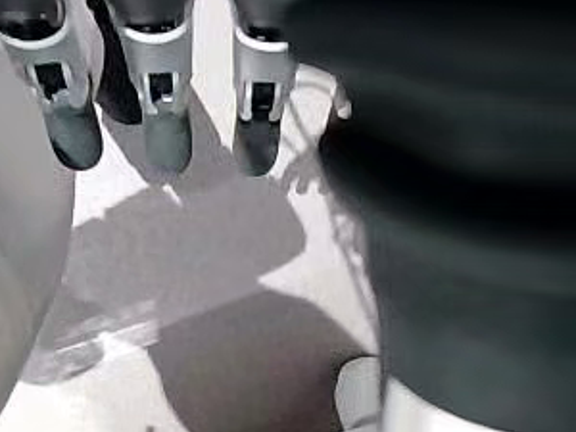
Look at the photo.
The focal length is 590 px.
Q1. At what distance from the camera does the spot at pixel (231, 377) appear?
A1. It's about 29.7 in away.

Q2. Guess how far the spot at pixel (189, 210) is from the lens.
A2. It's roughly 27.4 in from the lens.

Q3. The spot at pixel (202, 306) — depth?
A3. Roughly 28.6 in.

